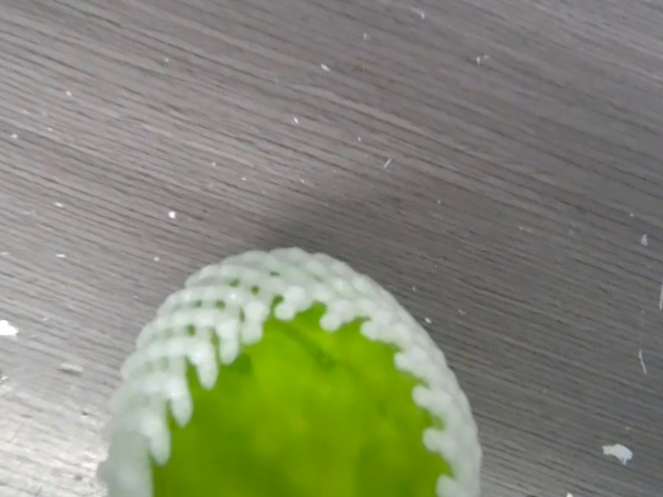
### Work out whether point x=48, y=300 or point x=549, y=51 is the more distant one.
point x=549, y=51

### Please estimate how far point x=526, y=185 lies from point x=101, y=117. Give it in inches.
5.5 inches

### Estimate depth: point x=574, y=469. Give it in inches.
6.6 inches

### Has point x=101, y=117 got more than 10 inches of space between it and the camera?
no

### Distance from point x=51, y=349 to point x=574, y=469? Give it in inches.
6.8 inches

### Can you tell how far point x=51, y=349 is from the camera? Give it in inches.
5.7 inches

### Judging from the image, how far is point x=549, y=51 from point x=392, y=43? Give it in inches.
2.1 inches

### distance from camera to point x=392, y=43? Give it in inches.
6.4 inches

